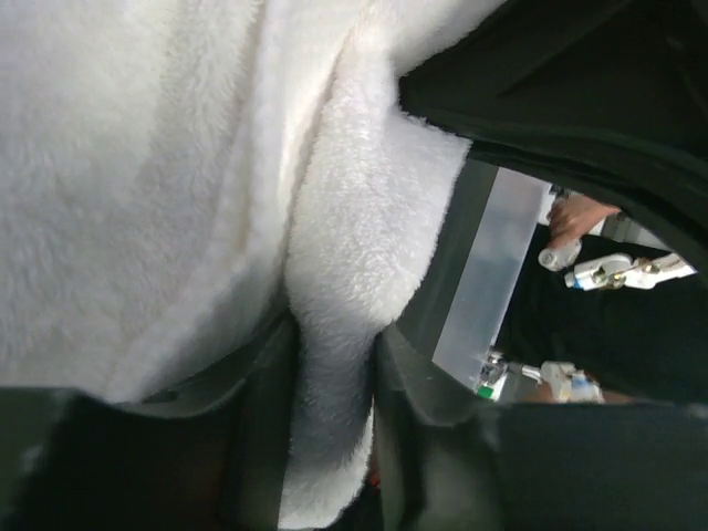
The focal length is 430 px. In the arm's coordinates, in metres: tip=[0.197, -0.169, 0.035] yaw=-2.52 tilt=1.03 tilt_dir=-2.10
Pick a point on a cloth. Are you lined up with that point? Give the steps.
Cloth: pixel (178, 132)
Where the gripper would land if it went straight down: (270, 292)
Offset right in the picture ≈ -0.029 m
Offset up in the picture ≈ 0.065 m
Picture right, in the arm's axes = (cos(yaw), sin(yaw)) = (cos(-2.52), sin(-2.52)) = (-0.813, -0.582)
Picture up, in the arm's axes = (-sin(yaw), cos(yaw)) = (0.582, -0.813)
Move = offset right * picture right + offset up * picture up = -0.029 * (-0.813, -0.582) + 0.065 * (0.582, -0.813) = (0.061, -0.036) m
New position = tip + move = (0.197, -0.169) + (0.061, -0.036) = (0.258, -0.205) m
Length of the move = sqrt(0.061^2 + (-0.036)^2) = 0.071 m
Lined up (within 0.02 m)? 0.071 >= 0.02, so no
